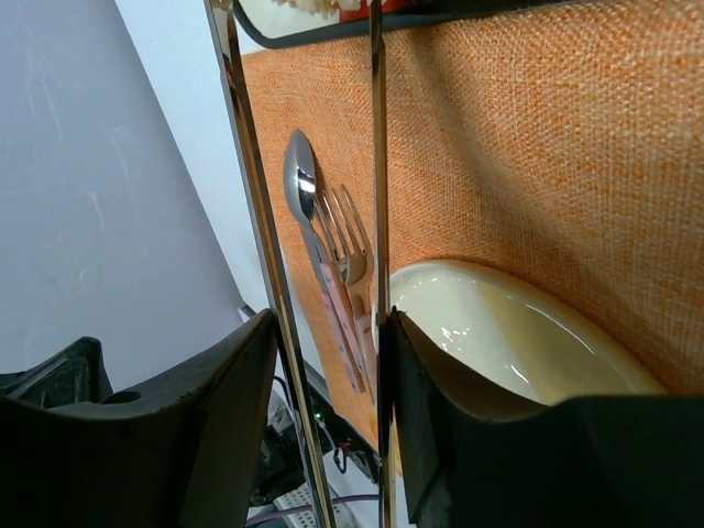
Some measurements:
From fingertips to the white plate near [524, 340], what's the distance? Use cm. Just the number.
8.8

